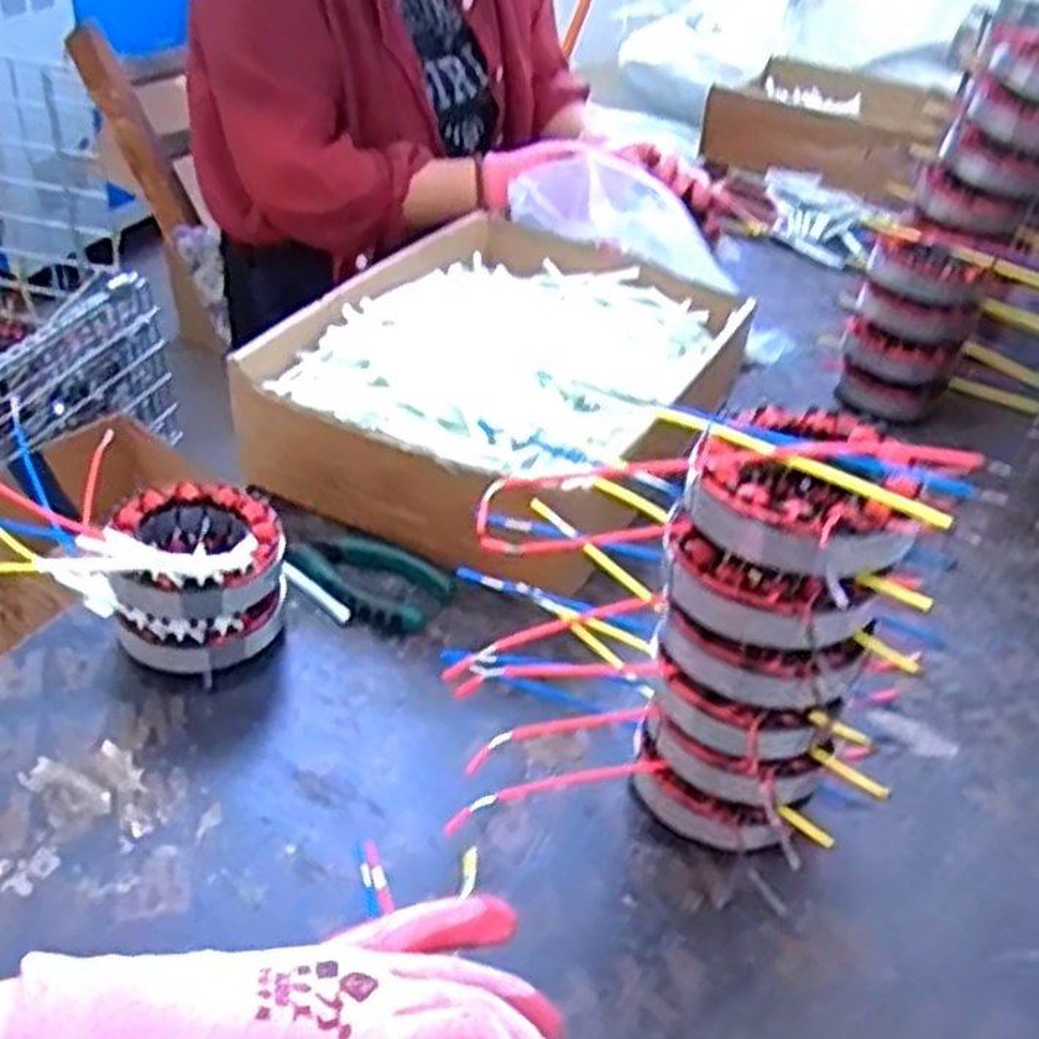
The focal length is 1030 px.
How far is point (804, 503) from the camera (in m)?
0.378
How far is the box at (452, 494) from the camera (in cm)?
71.2
